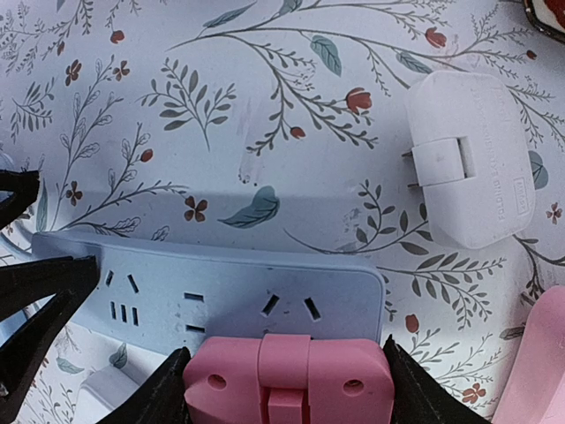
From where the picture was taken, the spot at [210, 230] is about 13 centimeters away.
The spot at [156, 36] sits 14 centimeters from the camera.
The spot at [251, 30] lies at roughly 13 centimeters from the camera.
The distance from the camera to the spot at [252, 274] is 10 centimeters.
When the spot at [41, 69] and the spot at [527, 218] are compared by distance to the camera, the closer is the spot at [527, 218].
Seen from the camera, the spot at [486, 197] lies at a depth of 9 centimeters.
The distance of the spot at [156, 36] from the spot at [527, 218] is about 20 centimeters.
